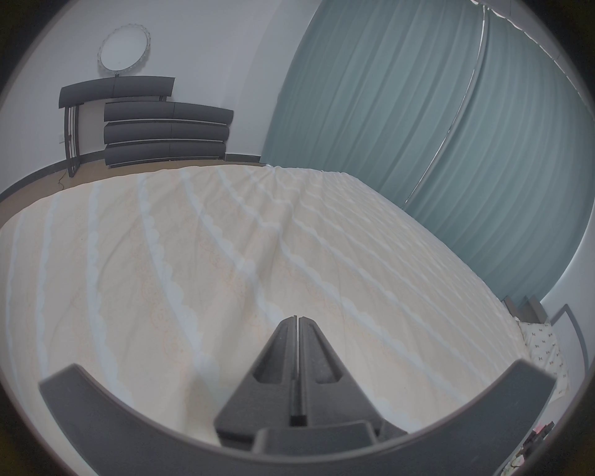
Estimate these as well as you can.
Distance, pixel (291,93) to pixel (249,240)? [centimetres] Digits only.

197.2

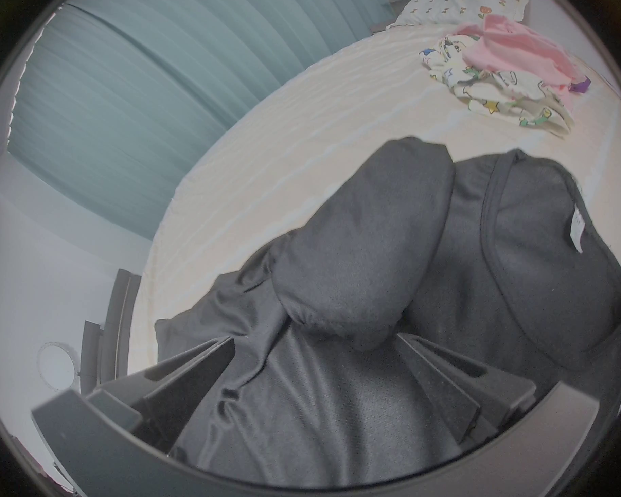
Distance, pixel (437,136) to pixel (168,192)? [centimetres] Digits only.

200.7

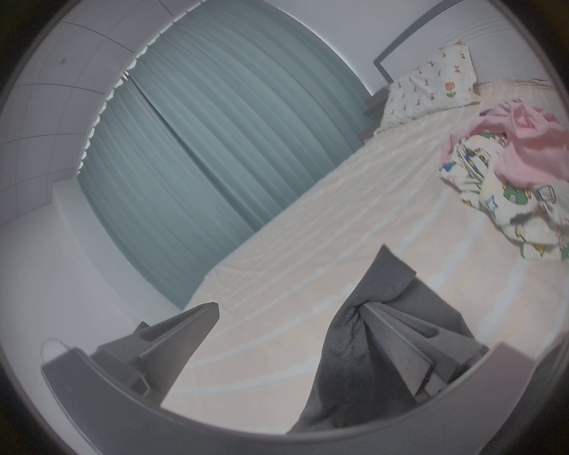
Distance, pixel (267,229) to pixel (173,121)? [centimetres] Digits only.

131.2

